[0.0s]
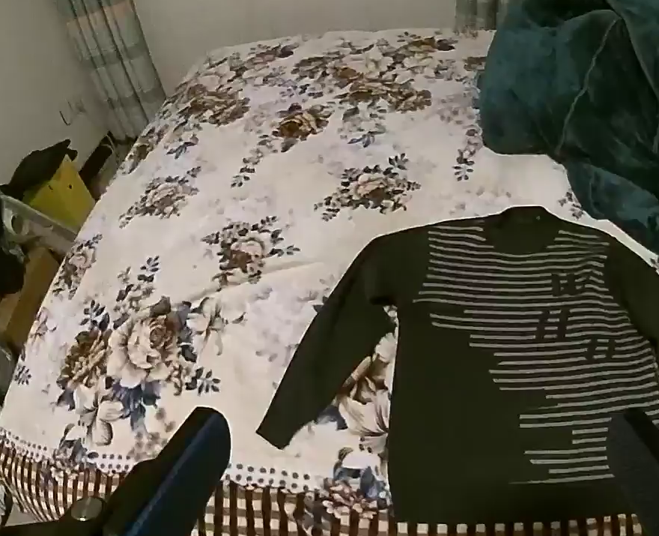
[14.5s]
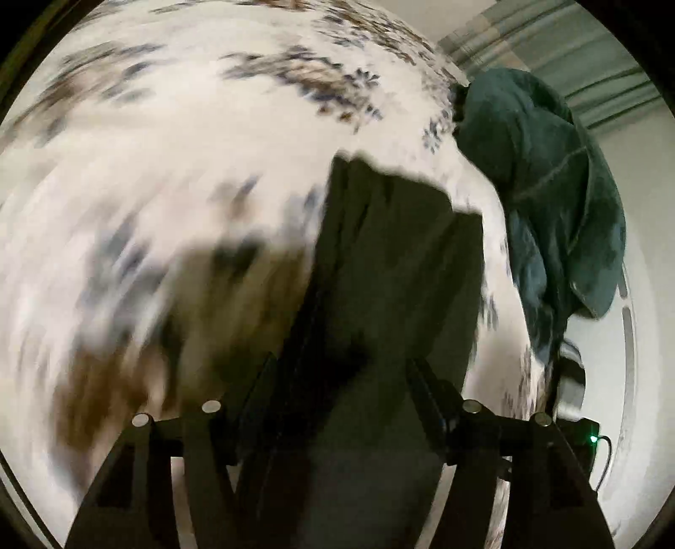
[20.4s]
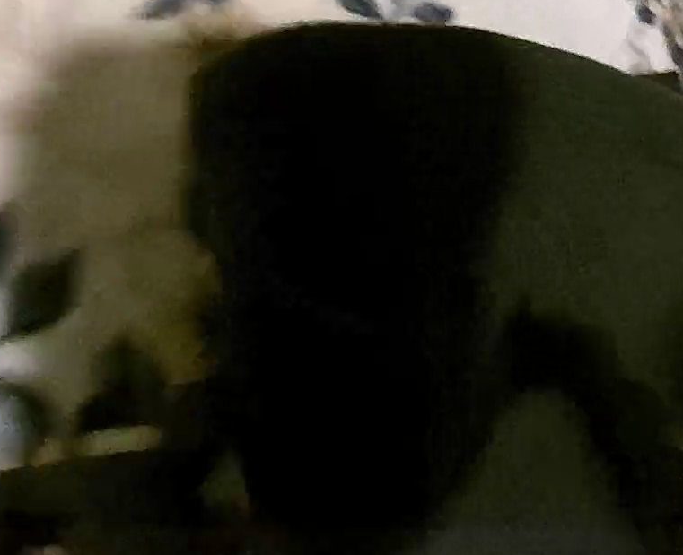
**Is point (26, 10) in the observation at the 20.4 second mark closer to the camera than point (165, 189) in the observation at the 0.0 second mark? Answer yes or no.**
Yes.

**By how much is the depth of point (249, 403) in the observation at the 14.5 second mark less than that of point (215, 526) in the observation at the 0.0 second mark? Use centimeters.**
57.3 cm.

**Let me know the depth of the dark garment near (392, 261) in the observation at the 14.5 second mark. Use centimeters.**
26.5 cm.

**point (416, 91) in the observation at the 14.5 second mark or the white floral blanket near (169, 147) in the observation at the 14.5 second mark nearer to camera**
The white floral blanket near (169, 147) in the observation at the 14.5 second mark.

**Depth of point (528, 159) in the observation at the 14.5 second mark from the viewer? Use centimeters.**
42.3 cm.

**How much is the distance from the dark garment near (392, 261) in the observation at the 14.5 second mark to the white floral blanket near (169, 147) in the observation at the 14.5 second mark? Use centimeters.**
24.5 cm.

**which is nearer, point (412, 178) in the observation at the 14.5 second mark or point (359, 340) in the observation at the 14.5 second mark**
Point (359, 340) in the observation at the 14.5 second mark.

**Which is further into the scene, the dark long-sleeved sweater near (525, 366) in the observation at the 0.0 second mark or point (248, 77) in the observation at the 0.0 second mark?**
Point (248, 77) in the observation at the 0.0 second mark.

